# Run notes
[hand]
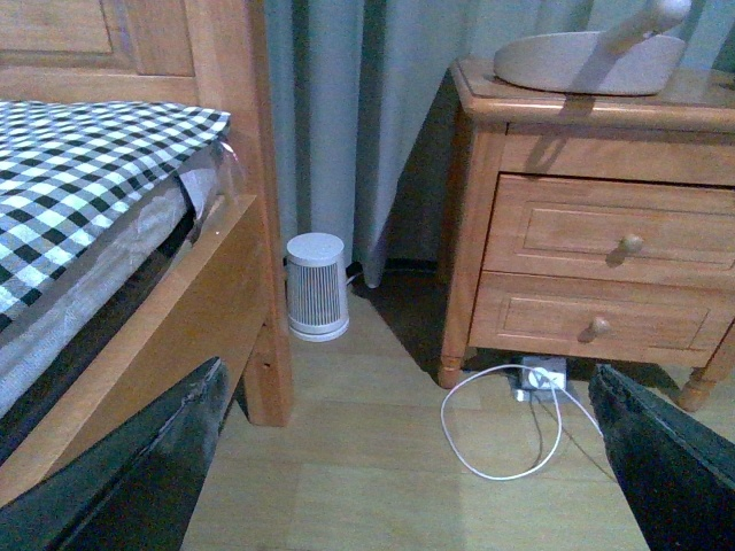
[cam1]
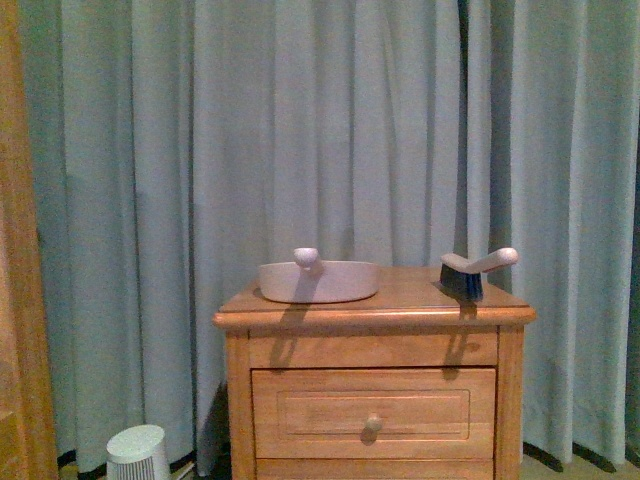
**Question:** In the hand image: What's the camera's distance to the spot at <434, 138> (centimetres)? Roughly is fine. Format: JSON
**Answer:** {"result_cm": 93}

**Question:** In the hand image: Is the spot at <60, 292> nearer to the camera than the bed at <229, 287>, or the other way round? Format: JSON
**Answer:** {"result": "spot at <60, 292>"}

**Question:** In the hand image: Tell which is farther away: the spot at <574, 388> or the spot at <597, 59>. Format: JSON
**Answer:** {"result": "spot at <574, 388>"}

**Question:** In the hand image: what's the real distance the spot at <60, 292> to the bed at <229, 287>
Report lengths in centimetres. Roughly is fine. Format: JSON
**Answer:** {"result_cm": 19}

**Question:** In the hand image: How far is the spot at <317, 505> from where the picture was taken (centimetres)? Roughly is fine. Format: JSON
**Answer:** {"result_cm": 66}

